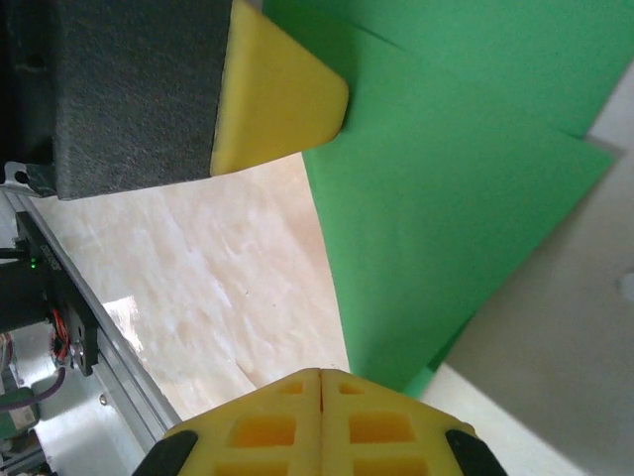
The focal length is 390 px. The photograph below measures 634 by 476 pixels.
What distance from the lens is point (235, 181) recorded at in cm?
14.8

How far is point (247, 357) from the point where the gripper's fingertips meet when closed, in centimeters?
8.1

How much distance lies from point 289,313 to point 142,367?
0.571 feet

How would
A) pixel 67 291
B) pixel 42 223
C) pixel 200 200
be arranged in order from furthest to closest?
pixel 42 223, pixel 67 291, pixel 200 200

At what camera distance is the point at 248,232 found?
0.149m

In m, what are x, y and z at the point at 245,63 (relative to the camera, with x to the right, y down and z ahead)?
(-0.014, -0.035, 0.076)

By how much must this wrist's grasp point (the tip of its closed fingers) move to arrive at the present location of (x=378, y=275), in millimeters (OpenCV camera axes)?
(17, -26, 16)

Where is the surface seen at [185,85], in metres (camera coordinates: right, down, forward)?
(-0.025, -0.030, 0.075)

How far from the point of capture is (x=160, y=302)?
8.62 inches

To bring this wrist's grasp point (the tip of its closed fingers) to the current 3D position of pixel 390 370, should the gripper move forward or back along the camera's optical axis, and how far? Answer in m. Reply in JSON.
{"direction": "forward", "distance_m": 0.020}

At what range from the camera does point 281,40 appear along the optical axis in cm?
7.9

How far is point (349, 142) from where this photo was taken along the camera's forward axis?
108 millimetres

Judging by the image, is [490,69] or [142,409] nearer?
[490,69]

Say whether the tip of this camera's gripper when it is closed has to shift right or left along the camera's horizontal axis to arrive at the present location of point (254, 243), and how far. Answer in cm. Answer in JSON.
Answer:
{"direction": "left", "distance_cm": 2.4}

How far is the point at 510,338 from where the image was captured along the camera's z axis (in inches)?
3.47

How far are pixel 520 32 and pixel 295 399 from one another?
8.3cm

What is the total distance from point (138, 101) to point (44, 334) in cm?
53.9

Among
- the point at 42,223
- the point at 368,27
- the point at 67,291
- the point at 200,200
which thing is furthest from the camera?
the point at 42,223

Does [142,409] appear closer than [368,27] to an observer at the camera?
No

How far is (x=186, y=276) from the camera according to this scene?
0.191 meters

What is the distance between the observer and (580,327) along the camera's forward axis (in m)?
0.078

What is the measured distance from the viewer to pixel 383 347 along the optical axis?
113 mm

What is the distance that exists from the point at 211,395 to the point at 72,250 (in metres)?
0.206

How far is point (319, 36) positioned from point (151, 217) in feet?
0.455

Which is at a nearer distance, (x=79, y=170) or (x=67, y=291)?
(x=79, y=170)

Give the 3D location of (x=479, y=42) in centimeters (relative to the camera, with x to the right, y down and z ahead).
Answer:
(3.4, -4.1, 8.0)

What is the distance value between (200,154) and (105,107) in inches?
0.76
